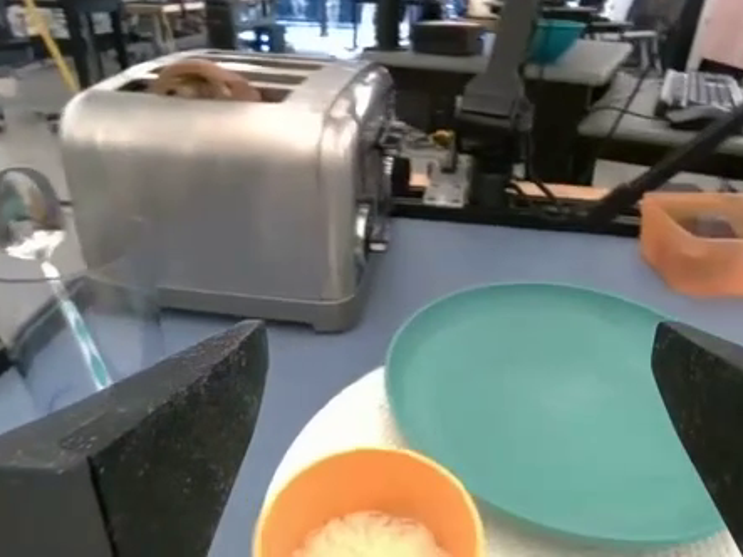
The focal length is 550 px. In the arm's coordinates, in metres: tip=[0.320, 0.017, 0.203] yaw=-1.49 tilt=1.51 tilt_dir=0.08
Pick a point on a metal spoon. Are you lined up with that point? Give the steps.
Metal spoon: at (25, 212)
Where the gripper would land if lowered vertically: below the picture
Offset right in the picture ≈ -0.215 m
Offset up in the picture ≈ 0.178 m
Picture right, in the arm's axes = (cos(yaw), sin(yaw)) = (cos(-1.49), sin(-1.49)) = (0.081, -0.997)
Picture up, in the arm's axes = (-sin(yaw), cos(yaw)) = (0.997, 0.081)
Move = offset right × picture right + offset up × picture up = -0.215 × (0.081, -0.997) + 0.178 × (0.997, 0.081) = (0.160, 0.229) m
New position = tip + move = (0.320, 0.017) + (0.160, 0.229) = (0.480, 0.246) m
Length of the move = √(0.160² + 0.229²) = 0.279 m
Lined up (within 0.02 m)? 0.279 ≥ 0.02, so no
